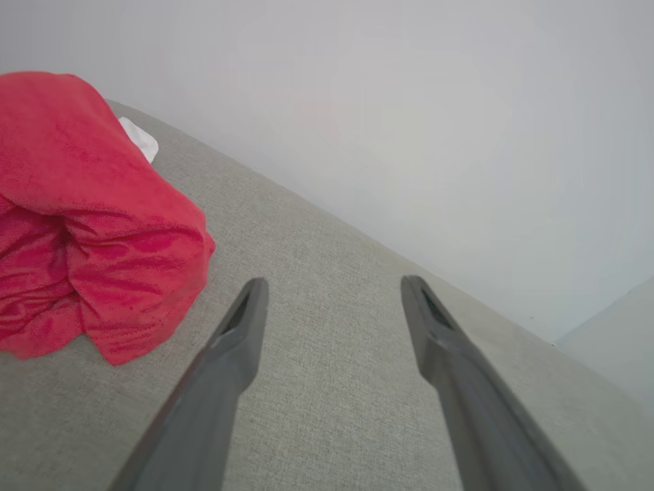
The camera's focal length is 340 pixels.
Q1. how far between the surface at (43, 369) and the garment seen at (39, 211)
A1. approximately 8.9 cm

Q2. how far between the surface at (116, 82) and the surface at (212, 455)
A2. approximately 63.2 cm

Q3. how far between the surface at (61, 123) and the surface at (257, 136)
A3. approximately 43.0 cm

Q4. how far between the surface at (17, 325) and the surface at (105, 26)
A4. approximately 51.7 cm

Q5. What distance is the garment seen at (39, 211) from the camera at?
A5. approximately 14.0 cm

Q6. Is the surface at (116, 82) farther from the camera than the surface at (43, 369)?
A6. yes

